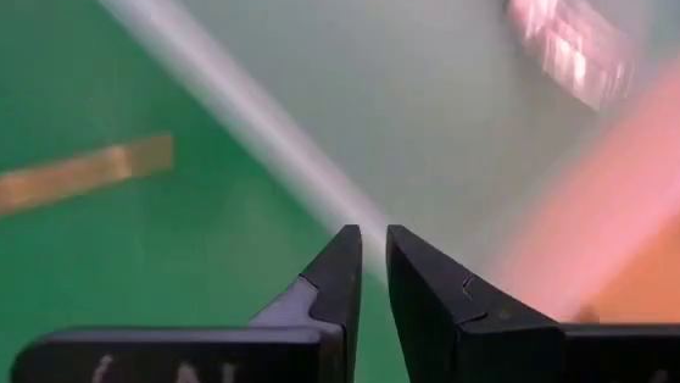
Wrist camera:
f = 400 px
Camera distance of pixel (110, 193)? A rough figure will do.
17 centimetres.
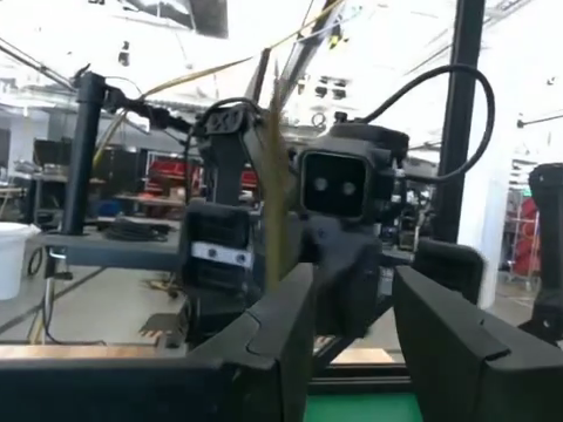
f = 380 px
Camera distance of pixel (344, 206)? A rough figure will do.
24 centimetres.
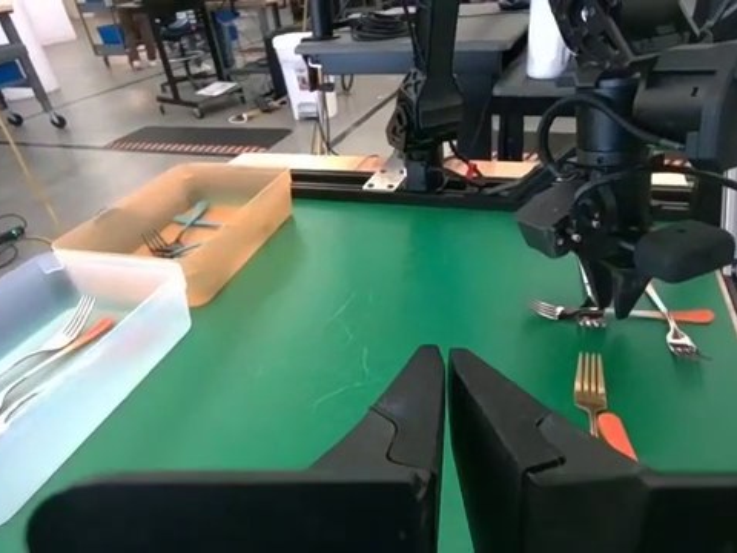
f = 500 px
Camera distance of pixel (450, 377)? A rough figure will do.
9 centimetres.
